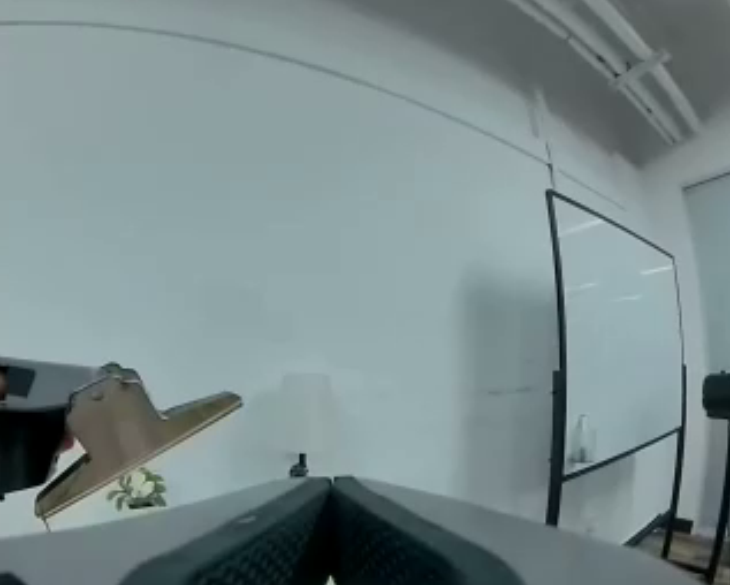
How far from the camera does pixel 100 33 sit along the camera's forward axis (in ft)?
2.65

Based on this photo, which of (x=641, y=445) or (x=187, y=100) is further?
(x=641, y=445)

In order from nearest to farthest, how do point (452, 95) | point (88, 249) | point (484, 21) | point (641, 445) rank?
point (88, 249) → point (641, 445) → point (452, 95) → point (484, 21)

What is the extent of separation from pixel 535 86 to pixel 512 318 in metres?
1.54

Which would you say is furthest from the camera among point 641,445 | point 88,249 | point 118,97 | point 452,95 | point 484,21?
point 484,21

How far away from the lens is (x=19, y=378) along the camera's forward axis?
16.0cm

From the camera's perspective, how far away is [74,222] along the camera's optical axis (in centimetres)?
72.2

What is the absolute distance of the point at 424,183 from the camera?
49.54 inches

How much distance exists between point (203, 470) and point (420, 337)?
0.75 m

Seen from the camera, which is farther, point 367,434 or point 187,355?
point 367,434

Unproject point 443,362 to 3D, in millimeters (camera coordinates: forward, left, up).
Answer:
(1149, -265, -236)

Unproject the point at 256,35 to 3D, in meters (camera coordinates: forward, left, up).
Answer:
(1.068, 0.377, 0.937)

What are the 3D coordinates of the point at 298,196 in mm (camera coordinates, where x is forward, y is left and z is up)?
(1019, 200, 290)

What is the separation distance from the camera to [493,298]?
1312 millimetres

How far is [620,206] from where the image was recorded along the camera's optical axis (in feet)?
6.79

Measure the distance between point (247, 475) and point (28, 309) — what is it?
70.3cm

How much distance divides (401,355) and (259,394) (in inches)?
17.87

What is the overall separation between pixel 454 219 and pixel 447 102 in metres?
0.58

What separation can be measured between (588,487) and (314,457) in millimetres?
1466

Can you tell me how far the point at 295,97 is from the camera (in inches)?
42.66

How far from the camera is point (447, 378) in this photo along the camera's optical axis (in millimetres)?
1146

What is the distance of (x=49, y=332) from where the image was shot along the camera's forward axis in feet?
2.15
